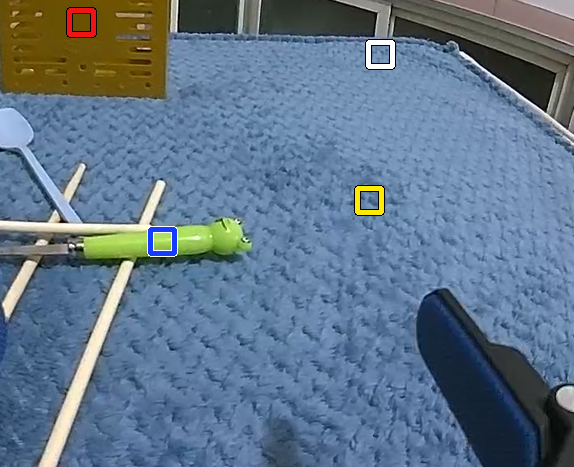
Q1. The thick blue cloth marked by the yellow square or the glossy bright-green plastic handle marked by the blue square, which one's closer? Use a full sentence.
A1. The nearer to the camera, of the glossy bright-green plastic handle marked by the blue square and the thick blue cloth marked by the yellow square, is the glossy bright-green plastic handle.

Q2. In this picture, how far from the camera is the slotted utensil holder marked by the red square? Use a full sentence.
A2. The slotted utensil holder marked by the red square sits 35.6 centimeters from the camera.

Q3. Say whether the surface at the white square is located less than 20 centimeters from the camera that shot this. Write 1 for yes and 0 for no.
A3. 0

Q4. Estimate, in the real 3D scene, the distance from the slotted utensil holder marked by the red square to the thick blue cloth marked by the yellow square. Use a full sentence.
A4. The slotted utensil holder marked by the red square and the thick blue cloth marked by the yellow square are 27.0 centimeters apart.

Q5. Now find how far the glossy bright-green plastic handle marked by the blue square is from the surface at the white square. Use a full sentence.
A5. A straight line from the surface at the white square to the glossy bright-green plastic handle marked by the blue square would be 47.2 centimeters long.

